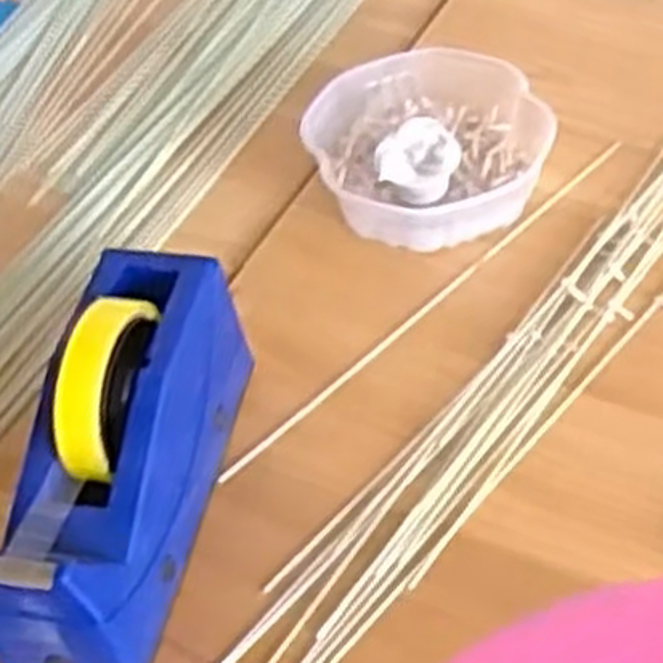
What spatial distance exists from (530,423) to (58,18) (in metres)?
0.546

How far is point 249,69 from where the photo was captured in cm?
88.4

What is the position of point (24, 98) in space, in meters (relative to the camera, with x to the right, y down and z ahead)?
(-0.227, -0.174, 0.871)

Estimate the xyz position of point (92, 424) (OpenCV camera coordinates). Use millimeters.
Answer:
(-108, 42, 532)

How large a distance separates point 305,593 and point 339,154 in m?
0.323

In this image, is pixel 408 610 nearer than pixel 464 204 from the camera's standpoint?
Yes

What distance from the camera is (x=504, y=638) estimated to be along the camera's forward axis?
547 mm

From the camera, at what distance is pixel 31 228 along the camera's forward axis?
79.5cm

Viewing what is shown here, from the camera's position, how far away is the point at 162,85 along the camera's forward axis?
2.884 ft

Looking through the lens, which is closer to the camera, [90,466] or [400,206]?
[90,466]

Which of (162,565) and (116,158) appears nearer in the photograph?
(162,565)

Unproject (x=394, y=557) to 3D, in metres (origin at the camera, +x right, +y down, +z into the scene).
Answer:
(0.032, 0.115, 0.579)

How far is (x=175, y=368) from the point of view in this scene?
0.560 m

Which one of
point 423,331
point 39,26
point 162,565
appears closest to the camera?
point 162,565

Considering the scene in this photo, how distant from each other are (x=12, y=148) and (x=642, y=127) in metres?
0.446

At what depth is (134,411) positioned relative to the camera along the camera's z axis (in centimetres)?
54.7

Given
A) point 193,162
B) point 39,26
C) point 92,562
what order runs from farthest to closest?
1. point 39,26
2. point 193,162
3. point 92,562

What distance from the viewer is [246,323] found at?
2.289 feet

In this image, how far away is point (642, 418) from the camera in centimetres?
62.4

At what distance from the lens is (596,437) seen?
61.6 centimetres

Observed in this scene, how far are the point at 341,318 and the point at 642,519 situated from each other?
21.8 cm

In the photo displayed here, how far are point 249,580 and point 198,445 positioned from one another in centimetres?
7.3

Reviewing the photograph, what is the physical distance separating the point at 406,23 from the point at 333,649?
530 millimetres
